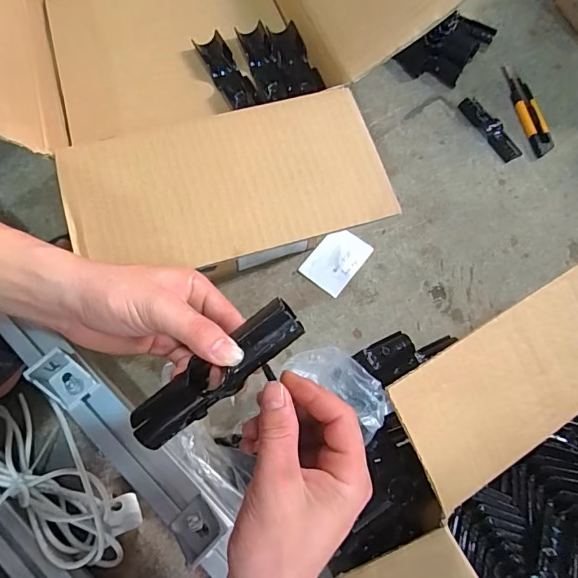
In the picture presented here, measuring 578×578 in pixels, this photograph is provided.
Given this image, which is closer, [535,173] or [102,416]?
[102,416]

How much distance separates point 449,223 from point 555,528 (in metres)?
0.406

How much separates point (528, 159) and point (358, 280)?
353 millimetres

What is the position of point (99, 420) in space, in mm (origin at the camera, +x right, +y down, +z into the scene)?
(-177, 123, 410)

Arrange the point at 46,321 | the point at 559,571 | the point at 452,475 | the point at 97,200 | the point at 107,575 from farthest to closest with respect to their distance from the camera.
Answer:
the point at 107,575 > the point at 559,571 > the point at 452,475 > the point at 97,200 > the point at 46,321

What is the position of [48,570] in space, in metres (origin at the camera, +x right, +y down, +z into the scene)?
(-0.248, 0.291, 0.452)

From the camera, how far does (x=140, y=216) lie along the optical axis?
34.9cm

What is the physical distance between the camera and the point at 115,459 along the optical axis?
0.400 metres

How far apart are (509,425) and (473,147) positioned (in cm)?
47.8

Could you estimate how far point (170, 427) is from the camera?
295 mm

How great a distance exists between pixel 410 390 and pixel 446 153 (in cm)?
47.6

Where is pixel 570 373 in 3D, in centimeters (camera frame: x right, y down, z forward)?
(27.3, 8.2, 42.4)

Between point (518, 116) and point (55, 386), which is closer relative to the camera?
point (55, 386)

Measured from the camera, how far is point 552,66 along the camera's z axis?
30.77 inches

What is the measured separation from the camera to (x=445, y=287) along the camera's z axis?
0.628 metres

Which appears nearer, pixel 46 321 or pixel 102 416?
pixel 46 321

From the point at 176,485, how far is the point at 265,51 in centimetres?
45.4

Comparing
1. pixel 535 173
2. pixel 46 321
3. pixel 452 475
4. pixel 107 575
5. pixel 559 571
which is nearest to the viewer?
pixel 46 321

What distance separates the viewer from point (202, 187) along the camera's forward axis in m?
0.358

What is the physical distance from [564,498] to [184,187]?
1.611ft

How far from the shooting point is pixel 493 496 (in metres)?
0.461

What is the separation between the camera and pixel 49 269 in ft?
0.914

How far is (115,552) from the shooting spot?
1.568 ft
